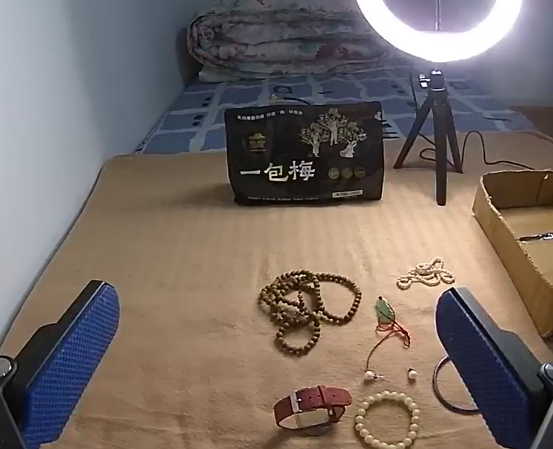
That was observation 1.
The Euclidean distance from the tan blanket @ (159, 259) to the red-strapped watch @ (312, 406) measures thirty-one centimetres.
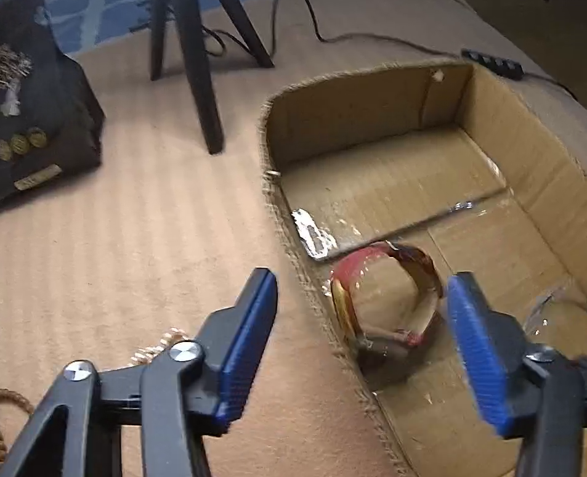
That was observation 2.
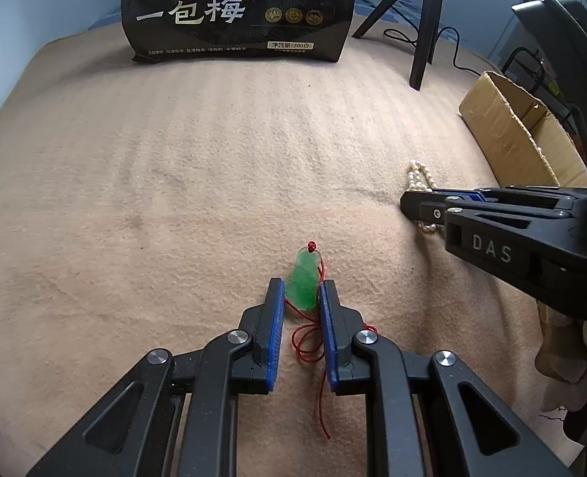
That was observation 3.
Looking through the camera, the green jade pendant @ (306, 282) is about thirteen centimetres away.
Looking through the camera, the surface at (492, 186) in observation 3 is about eighteen centimetres away.
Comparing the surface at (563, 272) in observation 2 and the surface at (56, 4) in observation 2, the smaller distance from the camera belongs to the surface at (563, 272) in observation 2.
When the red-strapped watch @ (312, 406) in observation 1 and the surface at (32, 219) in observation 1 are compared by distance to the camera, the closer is the red-strapped watch @ (312, 406) in observation 1.
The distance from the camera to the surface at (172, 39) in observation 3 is eighteen centimetres.
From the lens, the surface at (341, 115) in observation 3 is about nineteen centimetres away.
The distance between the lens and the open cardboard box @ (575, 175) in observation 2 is nineteen centimetres.
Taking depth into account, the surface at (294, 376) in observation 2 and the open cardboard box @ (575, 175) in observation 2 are twenty-one centimetres apart.
